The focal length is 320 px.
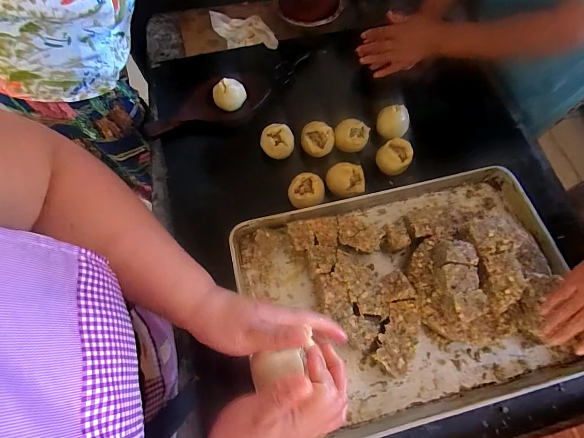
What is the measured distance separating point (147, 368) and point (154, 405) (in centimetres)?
3.8

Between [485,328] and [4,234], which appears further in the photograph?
[485,328]

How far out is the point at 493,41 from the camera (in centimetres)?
62.2

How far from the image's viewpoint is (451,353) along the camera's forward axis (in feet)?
1.91

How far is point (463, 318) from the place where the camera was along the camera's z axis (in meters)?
0.51

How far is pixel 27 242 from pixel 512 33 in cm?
79.5

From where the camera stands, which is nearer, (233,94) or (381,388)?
(381,388)

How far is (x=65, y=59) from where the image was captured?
0.57 meters

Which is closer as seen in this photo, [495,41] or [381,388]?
[381,388]

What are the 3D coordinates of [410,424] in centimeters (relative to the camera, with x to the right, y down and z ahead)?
(18.8, 32.5, 49.9)

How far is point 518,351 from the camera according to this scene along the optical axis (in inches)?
22.83

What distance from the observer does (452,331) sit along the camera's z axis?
54.9cm

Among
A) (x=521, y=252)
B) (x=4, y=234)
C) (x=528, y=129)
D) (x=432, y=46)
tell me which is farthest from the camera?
(x=528, y=129)

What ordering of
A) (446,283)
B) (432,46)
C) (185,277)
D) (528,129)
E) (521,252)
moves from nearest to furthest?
(185,277)
(446,283)
(521,252)
(432,46)
(528,129)

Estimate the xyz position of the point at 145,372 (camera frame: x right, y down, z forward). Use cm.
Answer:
(-16.0, 16.8, 34.5)

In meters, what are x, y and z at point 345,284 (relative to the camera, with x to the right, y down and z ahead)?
(0.097, 0.118, 0.571)

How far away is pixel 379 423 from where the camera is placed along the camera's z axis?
20.85 inches

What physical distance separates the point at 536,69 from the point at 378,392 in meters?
0.80

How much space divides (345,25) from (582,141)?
1.23 m

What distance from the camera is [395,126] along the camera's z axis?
28.15 inches

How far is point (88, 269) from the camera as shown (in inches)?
9.25

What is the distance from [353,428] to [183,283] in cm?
42.2

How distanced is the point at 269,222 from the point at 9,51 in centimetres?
52.1
